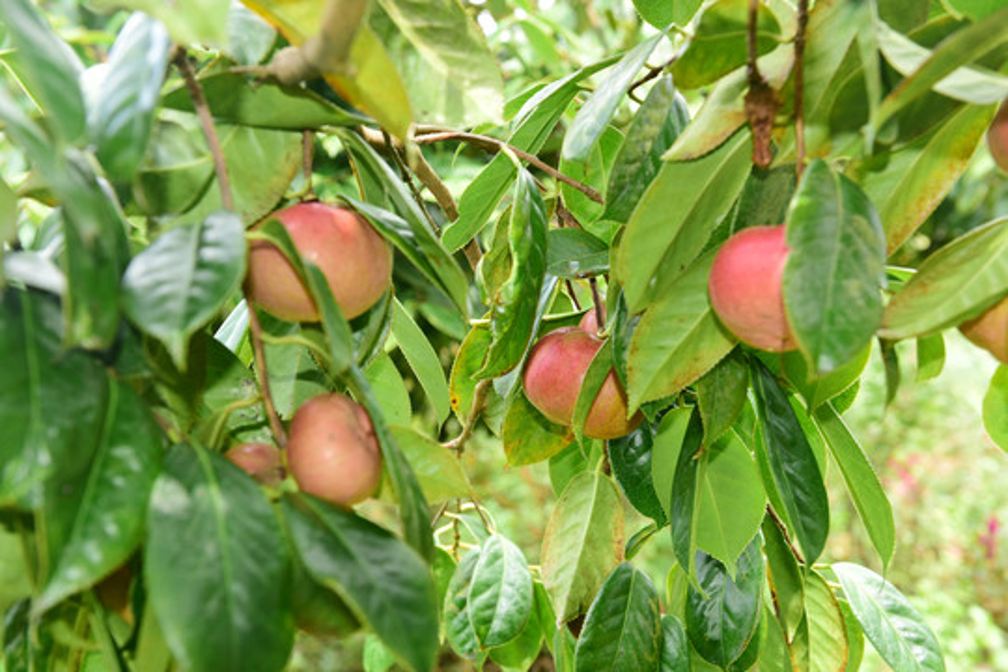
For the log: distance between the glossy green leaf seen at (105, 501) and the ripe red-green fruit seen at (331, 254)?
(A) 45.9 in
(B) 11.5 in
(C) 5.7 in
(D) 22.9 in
C
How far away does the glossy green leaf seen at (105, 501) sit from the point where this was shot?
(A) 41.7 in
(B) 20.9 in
B
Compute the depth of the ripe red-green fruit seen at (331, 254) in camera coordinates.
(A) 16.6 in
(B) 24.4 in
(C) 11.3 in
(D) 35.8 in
B
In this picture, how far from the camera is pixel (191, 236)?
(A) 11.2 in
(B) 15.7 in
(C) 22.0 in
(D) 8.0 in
C
